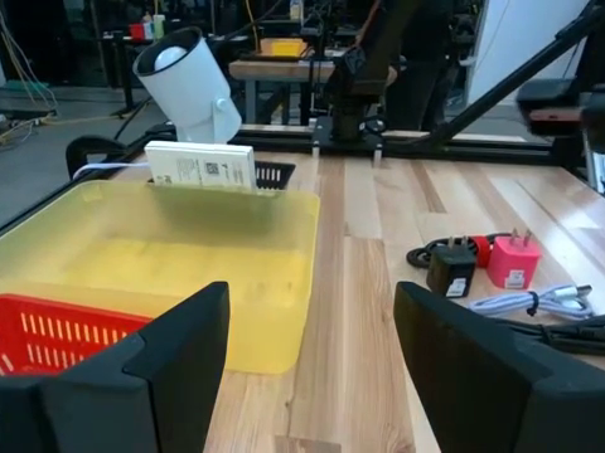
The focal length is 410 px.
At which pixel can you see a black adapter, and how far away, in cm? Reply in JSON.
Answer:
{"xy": [453, 268], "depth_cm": 36.2}

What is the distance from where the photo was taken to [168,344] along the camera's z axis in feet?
0.227

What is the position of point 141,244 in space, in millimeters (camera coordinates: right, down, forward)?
(-177, 20, 438)

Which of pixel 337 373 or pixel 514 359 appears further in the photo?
pixel 337 373

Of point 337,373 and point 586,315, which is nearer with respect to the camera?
point 337,373

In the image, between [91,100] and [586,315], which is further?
[91,100]

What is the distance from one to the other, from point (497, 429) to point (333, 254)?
1.213 ft

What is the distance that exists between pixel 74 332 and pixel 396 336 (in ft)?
0.770

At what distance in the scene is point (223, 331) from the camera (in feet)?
0.320

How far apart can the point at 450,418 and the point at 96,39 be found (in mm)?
5622

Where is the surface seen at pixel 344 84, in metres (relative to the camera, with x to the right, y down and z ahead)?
(0.068, -0.234, 0.683)

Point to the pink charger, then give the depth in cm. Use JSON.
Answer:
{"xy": [514, 262], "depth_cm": 38.7}

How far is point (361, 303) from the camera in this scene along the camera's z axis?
1.196ft

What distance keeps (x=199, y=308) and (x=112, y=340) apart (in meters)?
0.203

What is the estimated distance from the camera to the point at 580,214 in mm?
560

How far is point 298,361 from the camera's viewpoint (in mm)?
299

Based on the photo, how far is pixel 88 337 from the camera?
10.05 inches

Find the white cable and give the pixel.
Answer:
(545, 300)

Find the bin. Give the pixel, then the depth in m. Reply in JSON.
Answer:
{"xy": [59, 258], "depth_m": 0.384}

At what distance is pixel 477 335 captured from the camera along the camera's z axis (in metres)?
0.075

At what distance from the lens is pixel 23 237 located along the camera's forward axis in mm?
338
